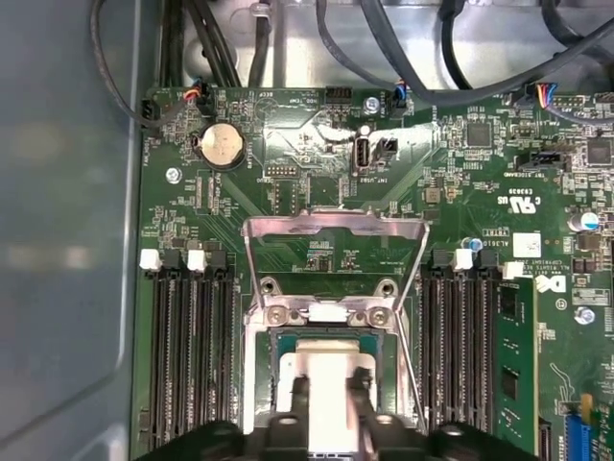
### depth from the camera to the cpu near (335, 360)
Roughly 16.4 centimeters.

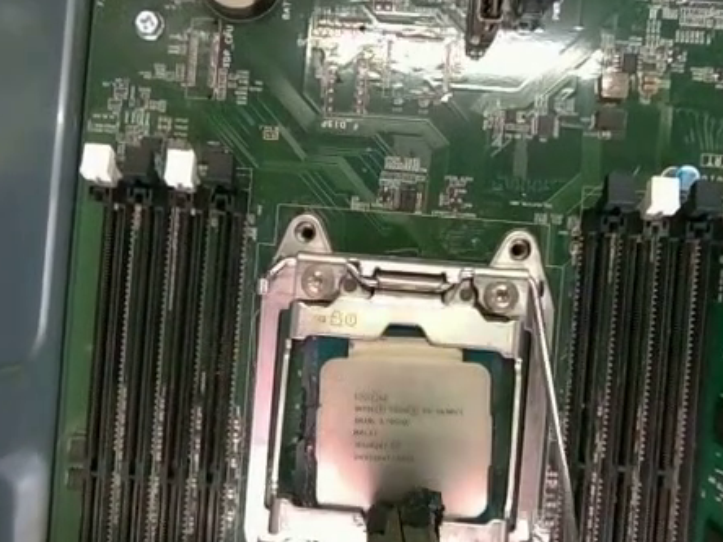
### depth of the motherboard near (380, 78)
Roughly 17.1 centimeters.

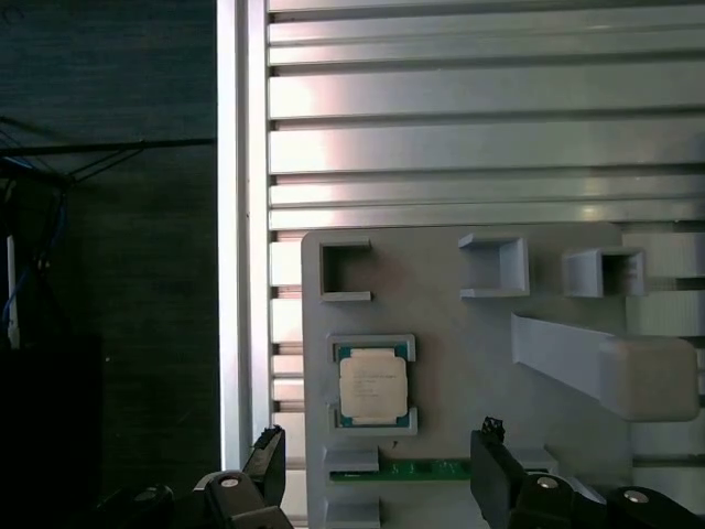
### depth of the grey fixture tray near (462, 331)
Roughly 29.4 centimeters.

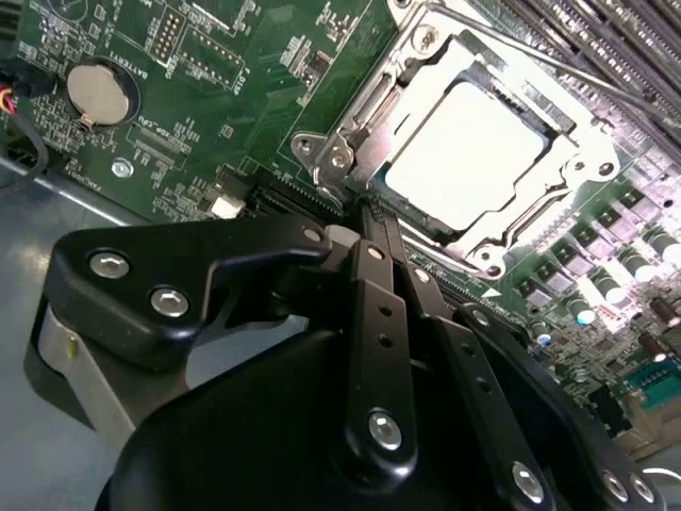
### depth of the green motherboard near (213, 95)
Roughly 14.5 centimeters.

